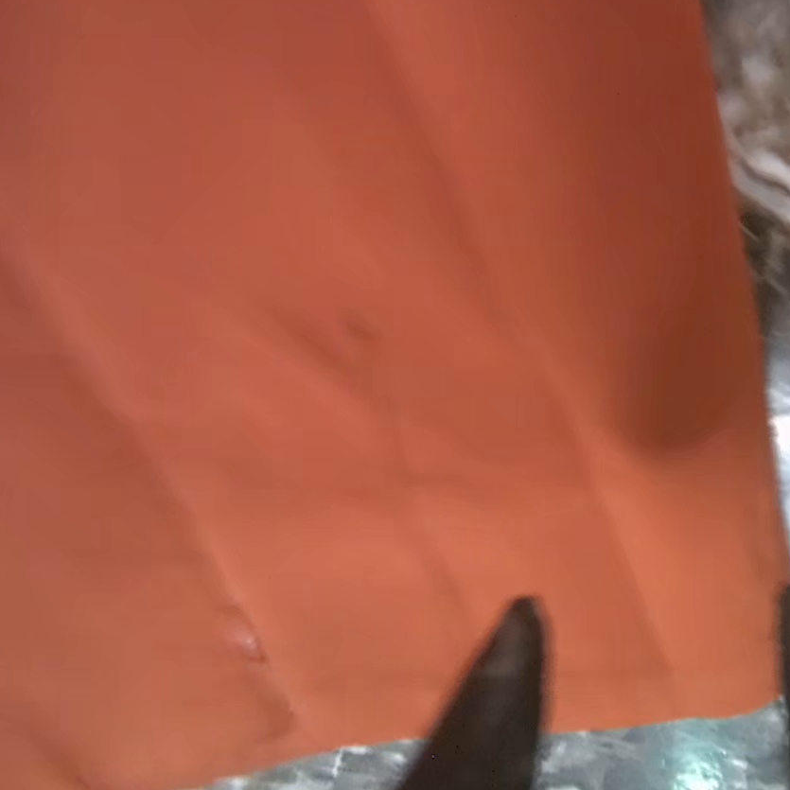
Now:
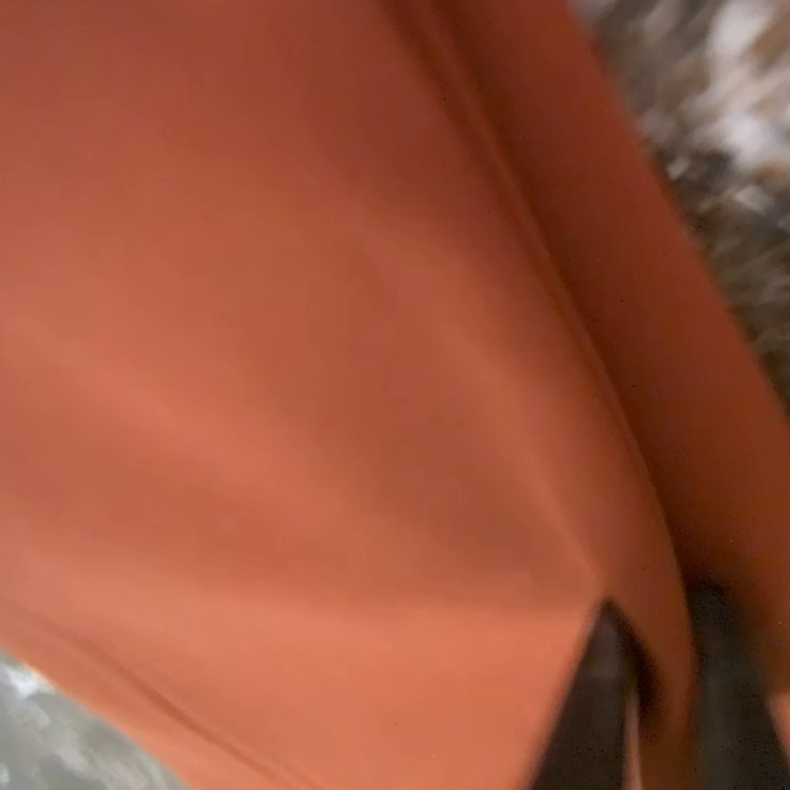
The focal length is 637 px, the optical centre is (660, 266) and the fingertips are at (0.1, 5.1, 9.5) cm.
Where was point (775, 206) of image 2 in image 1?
[737, 216]
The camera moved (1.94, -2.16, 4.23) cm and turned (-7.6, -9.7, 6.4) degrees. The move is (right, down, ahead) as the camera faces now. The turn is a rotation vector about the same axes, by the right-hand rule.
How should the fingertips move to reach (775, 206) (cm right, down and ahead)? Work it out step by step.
In image 1: (737, 216)
Lens distortion: small
Without the rotation = (737, 216) rotated by (7.6, 9.7, -6.4) degrees = (841, 111)
Shift in y = 111 − 206 = -95 px
Pixels from centre = 111 − 266 = -155 px
Depth = (focal length × move down − pixels from centre × move ahead) ÷ shift = (637 × (-2.16) − (-155) × 4.23) ÷ (-95) = (-1375.92 − (-655.65)) ÷ (-95) = -720.27 ÷ (-95) = 7.6 cm
Right of the camera = (x − centre x) × depth ÷ focal length = (775 − 660) × 7.6 ÷ 637 = 1.4 cm
Down from the camera = (y − centre y) × depth ÷ focal length = (206 − 266) × 7.6 ÷ 637 = -0.7 cm
Offset = (right, down, depth) − fingertips = (1.4, -0.7, 7.6) − (0.1, 5.1, 9.5) = (1.3, -5.8, -1.9) cm
If I closed now, would that point be between the fingertips? no
